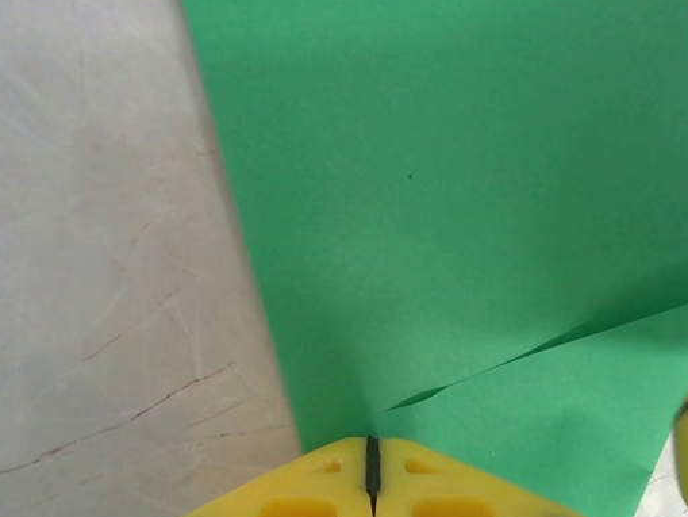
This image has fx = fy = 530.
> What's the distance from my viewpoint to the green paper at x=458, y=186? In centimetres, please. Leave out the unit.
9.2
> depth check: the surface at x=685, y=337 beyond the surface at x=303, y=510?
yes
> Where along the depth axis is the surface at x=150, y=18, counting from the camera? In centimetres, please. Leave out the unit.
7.7
